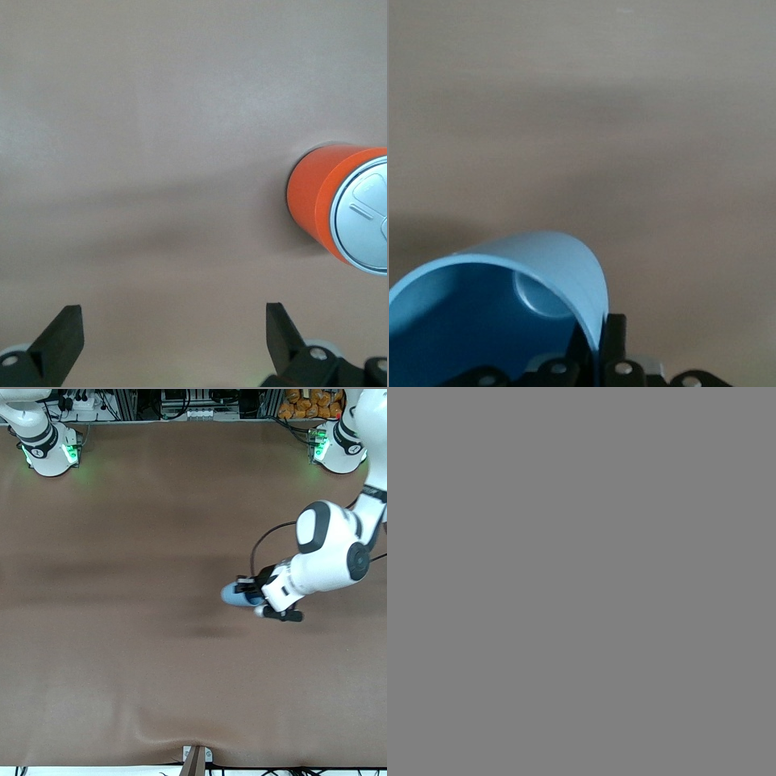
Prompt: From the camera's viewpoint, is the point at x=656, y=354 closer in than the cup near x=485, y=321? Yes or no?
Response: No

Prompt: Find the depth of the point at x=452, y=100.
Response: 274 millimeters

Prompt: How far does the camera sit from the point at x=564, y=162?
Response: 316 millimeters

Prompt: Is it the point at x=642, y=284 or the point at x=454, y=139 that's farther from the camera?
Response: The point at x=642, y=284

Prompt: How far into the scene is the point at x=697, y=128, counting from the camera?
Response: 363 millimeters

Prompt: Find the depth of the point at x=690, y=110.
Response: 355 millimeters

